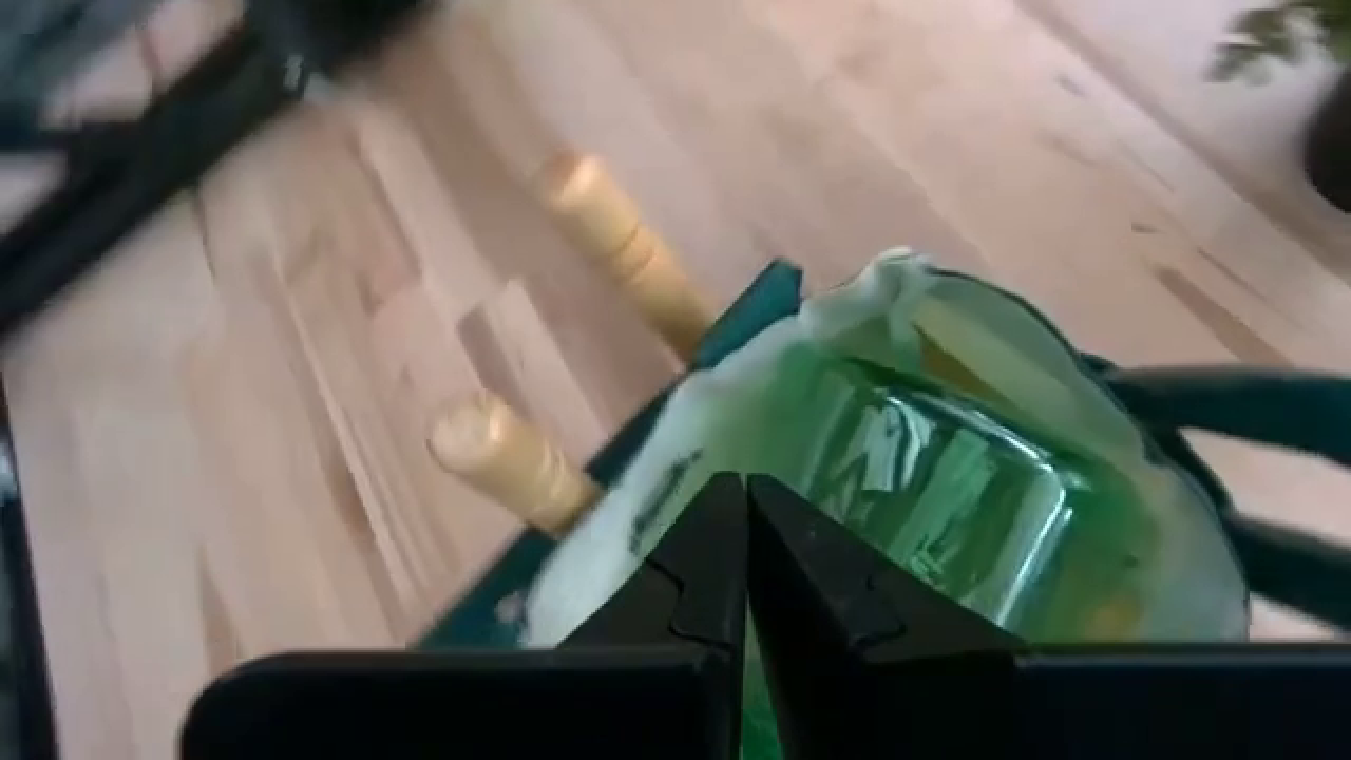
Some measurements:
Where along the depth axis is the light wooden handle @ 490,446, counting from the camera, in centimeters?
12
